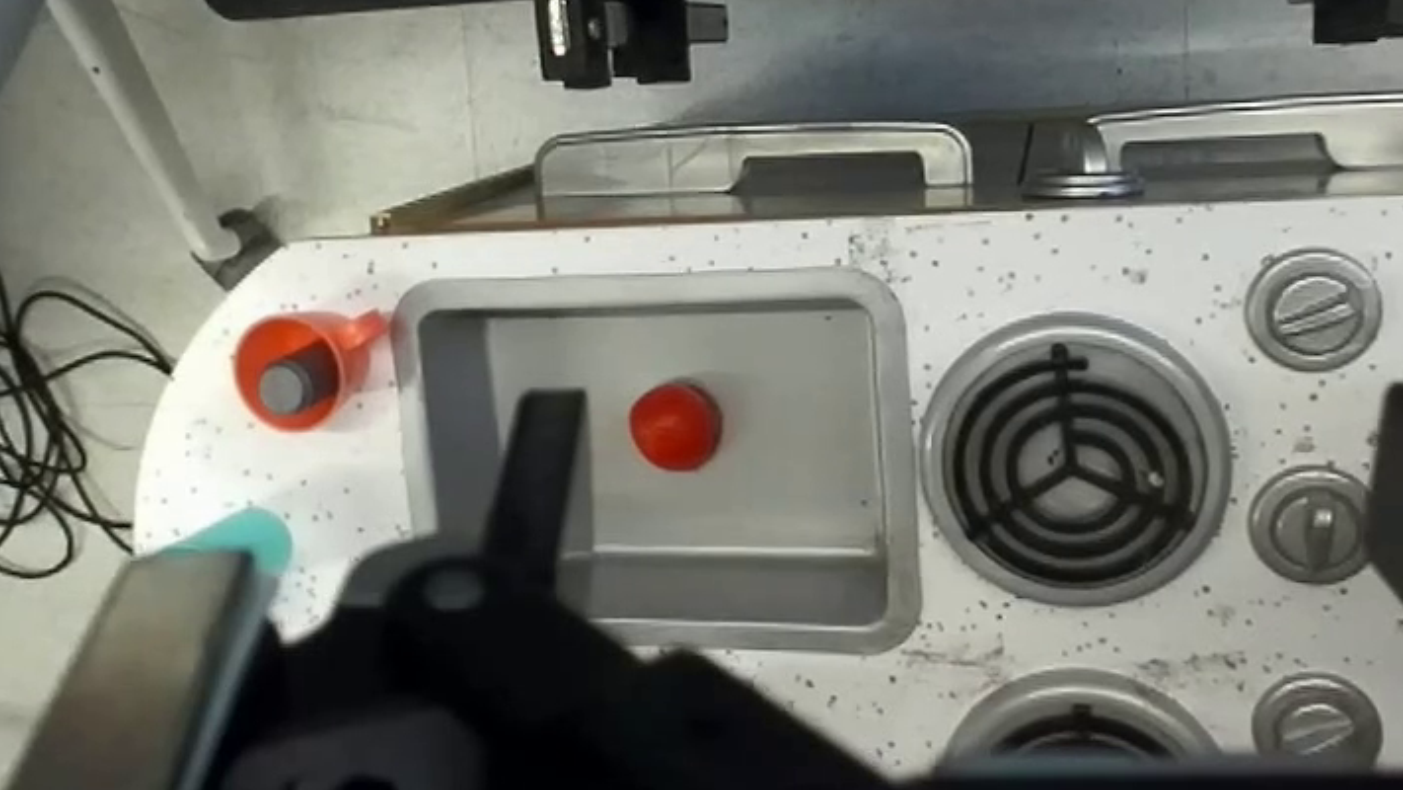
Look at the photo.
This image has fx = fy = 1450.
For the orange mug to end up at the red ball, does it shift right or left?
right

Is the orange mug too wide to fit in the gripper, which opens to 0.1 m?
no

